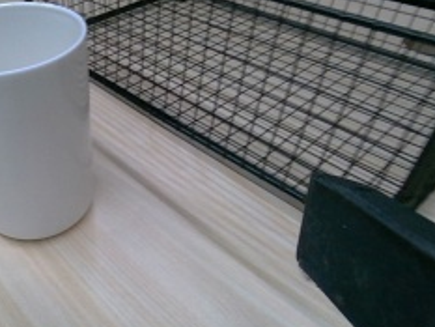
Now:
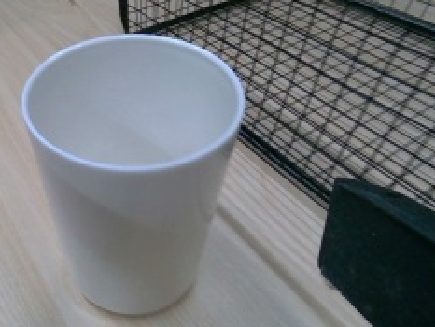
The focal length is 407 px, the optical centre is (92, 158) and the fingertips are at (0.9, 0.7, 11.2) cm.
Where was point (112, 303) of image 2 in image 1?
[21, 231]
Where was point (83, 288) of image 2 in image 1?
out of view
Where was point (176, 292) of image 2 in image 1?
[75, 216]
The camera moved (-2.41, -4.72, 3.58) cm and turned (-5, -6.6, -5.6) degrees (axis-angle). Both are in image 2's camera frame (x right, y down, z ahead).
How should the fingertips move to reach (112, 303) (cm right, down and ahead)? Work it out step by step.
Same point in image 1: (21, 231)
Lens distortion: small
Corrected for the turn = (21, 231) rotated by (5, 6.6, 5.6) degrees = (64, 189)
Shift in y = 189 − 303 = -114 px
Pixels from centre = 189 − 158 = 31 px
Depth = (focal length × move down − pixels from centre × move ahead) / shift = (407 × (-4.72) − 31 × 3.58) / (-114) = (-1921.04 − 110.98) / (-114) = -2032.02 / (-114) = 17.8 cm
Right of the camera = (x − centre x) × depth / focal length = (112 − 92) × 17.8 / 407 = 0.9 cm
Down from the camera = (y − centre y) × depth / focal length = (303 − 158) × 17.8 / 407 = 6.3 cm
Offset = (right, down, depth) − fingertips = (0.9, 6.3, 17.8) − (0.9, 0.7, 11.2) = (0.0, 5.6, 6.6) cm
Would closing now pinch that exact spot? no
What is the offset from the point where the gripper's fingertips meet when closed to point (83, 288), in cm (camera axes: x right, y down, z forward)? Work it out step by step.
Same point in image 1: out of view, so can't triangulate
Depth by eye ≈ 18.3 cm
Right of the camera = (x − centre x) × depth / focal length = (83 − 92) × 18.3 / 407 = -0.4 cm
Down from the camera = (y − centre y) × depth / focal length = (288 − 158) × 18.3 / 407 = 5.8 cm
Offset = (right, down, depth) − fingertips = (-0.4, 5.8, 18.3) − (0.9, 0.7, 11.2) = (-1.3, 5.1, 7.1) cm
Would closing now pinch that exact spot? no
